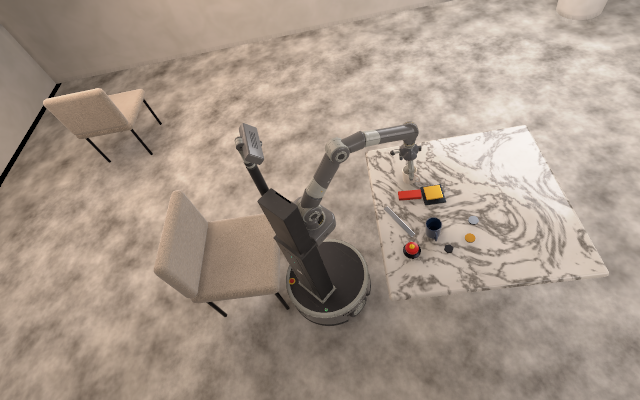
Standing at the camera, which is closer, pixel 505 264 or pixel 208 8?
pixel 505 264

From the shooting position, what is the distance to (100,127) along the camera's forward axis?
367.6cm

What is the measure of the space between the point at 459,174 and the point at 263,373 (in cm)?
189.0

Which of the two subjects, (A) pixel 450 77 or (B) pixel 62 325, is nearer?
(B) pixel 62 325

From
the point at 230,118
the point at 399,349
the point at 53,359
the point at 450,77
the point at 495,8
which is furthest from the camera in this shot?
the point at 495,8

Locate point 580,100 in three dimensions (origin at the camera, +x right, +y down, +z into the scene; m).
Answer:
(2.441, -0.933, 3.411)

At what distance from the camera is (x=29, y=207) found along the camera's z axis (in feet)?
13.094

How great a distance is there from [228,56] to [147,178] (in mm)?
2156

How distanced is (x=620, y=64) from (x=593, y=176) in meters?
1.510

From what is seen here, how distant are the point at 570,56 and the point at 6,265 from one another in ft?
19.871

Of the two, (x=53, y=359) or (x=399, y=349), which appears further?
(x=53, y=359)

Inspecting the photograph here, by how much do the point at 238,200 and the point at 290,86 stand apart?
66.15 inches

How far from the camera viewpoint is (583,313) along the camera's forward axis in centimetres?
237.9

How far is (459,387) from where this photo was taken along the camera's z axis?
2.271 metres

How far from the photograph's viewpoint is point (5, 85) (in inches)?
183.67

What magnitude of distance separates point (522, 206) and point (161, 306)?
2.755 meters

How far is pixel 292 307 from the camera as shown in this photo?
277.3 cm

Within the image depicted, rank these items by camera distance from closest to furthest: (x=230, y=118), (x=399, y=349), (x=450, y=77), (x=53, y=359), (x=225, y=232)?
1. (x=399, y=349)
2. (x=225, y=232)
3. (x=53, y=359)
4. (x=450, y=77)
5. (x=230, y=118)

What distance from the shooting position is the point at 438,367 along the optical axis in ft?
7.730

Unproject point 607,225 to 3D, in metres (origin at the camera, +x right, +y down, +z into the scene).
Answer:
(2.120, 0.188, 2.684)

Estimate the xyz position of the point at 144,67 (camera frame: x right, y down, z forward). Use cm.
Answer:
(-254.4, -192.1, 527.6)

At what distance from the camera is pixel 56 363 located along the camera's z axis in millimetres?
2870

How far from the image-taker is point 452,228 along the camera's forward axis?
6.930 ft
